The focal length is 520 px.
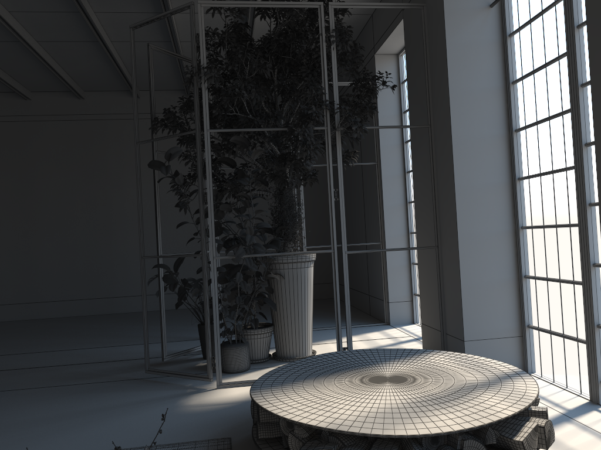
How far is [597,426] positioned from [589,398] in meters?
0.56

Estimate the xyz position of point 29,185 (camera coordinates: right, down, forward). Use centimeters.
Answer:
(-514, -75, 986)

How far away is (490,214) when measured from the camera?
14.8 feet

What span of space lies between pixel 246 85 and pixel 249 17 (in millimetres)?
2411

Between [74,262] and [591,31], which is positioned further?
[74,262]

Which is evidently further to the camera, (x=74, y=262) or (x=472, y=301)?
(x=74, y=262)

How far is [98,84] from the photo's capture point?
31.8ft

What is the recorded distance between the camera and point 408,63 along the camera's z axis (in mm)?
5401

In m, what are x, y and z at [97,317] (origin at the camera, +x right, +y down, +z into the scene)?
(-3.76, 1.71, 9.63)

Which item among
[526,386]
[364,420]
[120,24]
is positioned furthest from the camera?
[120,24]

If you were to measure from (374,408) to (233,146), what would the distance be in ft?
10.2

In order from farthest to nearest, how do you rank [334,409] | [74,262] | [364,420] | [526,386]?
[74,262] > [526,386] > [334,409] > [364,420]

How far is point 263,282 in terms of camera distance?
16.6 feet

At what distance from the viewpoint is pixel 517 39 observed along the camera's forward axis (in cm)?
442

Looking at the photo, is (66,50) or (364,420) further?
(66,50)

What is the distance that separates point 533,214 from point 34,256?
351 inches

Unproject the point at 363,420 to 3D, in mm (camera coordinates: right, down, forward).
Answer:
(306, 953, 2526)

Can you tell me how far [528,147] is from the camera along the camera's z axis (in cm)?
434

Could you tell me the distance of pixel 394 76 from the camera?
7269 millimetres

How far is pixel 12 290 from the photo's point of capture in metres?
9.77

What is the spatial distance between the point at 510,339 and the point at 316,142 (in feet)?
7.90

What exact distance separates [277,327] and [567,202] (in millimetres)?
2995

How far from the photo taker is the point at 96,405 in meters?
4.22
